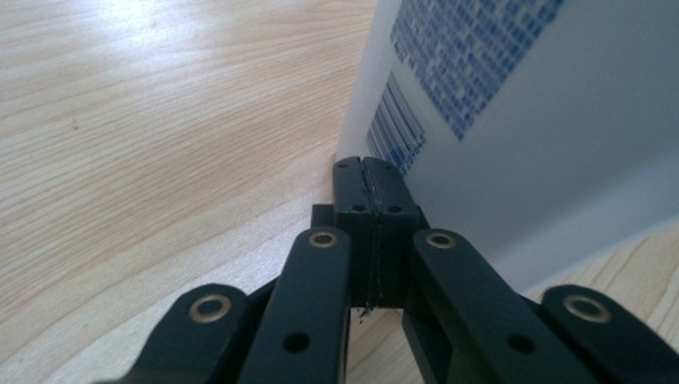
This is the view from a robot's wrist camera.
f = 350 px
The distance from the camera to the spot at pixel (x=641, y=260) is 6.6 inches.
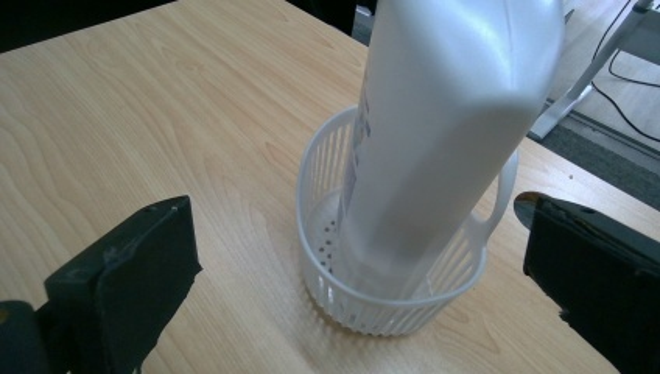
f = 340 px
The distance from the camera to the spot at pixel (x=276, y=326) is 9.0 inches.
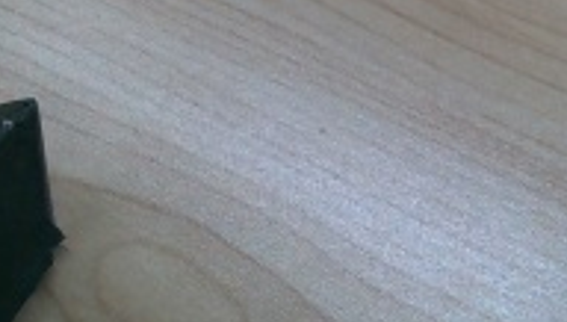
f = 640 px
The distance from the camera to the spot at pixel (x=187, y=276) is 3.8 inches.
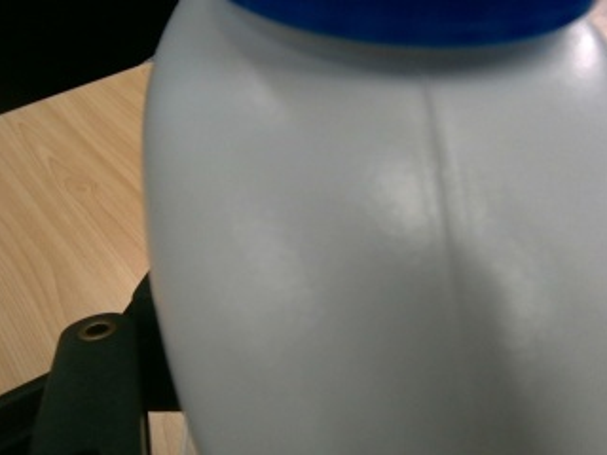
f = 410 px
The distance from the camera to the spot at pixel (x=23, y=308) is 12.0 inches.
